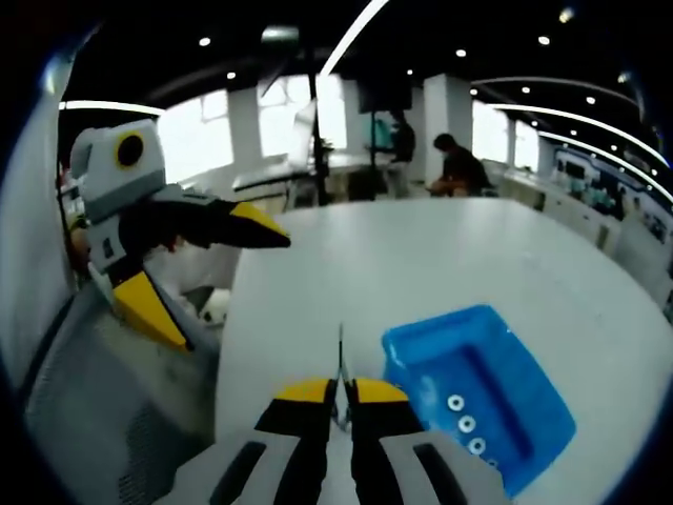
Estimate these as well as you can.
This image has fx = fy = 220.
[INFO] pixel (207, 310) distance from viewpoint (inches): 47.3
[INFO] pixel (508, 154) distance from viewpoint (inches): 152.2
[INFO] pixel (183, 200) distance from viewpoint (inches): 5.3
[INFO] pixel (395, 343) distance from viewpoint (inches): 7.0
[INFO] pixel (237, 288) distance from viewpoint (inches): 13.1
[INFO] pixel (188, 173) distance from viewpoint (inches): 127.5
